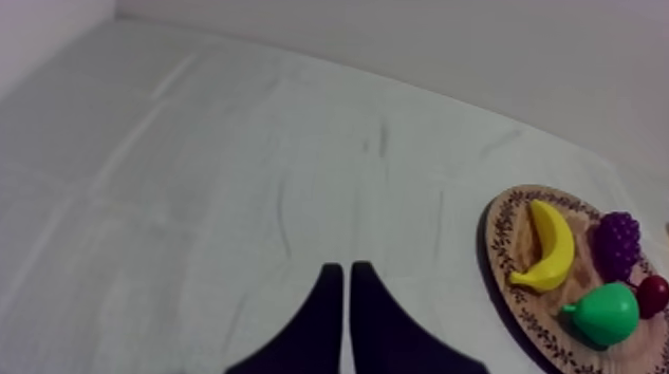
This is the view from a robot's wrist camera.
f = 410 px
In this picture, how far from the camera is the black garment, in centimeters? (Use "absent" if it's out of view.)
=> absent
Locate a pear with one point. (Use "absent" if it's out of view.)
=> column 606, row 313
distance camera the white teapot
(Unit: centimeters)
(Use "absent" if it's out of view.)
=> absent
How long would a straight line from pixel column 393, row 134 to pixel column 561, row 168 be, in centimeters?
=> 30.9
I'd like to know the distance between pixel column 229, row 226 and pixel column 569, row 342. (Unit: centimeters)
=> 34.5
